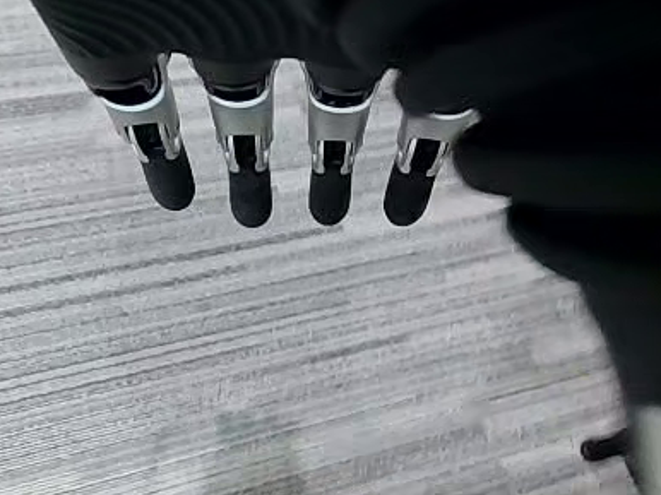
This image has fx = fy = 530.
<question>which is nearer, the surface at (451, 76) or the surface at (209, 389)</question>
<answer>surface at (451, 76)</answer>
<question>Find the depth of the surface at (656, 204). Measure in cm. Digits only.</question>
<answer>7</answer>
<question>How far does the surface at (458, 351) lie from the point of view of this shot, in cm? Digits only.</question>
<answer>62</answer>
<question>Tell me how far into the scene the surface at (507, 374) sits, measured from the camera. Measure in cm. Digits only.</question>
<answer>62</answer>
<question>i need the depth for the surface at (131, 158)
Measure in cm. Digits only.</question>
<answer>66</answer>
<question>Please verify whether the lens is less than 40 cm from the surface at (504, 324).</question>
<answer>no</answer>
